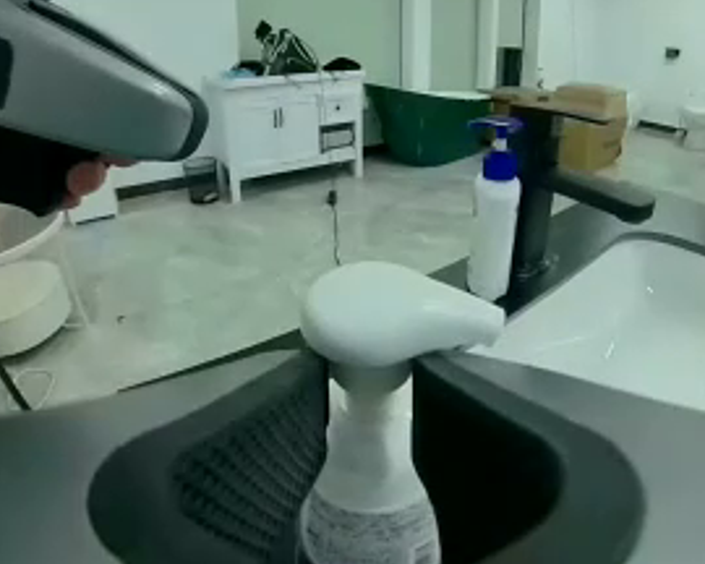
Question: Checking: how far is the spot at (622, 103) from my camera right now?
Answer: Measured from the camera, the spot at (622, 103) is 9.2 ft away.

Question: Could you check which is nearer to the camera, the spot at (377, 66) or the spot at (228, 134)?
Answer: In the depth comparison of the spot at (377, 66) and the spot at (228, 134), the closer one is the spot at (228, 134).

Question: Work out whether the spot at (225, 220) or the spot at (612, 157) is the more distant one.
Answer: Of the spot at (225, 220) and the spot at (612, 157), the camera is farther from the spot at (612, 157).

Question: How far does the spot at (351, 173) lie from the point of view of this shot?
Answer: The depth of the spot at (351, 173) is 10.5 ft.

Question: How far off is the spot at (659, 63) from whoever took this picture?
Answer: The spot at (659, 63) appears at a camera distance of 12.3 ft.

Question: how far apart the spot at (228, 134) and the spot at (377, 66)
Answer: The distance of the spot at (228, 134) from the spot at (377, 66) is about 5.8 ft.

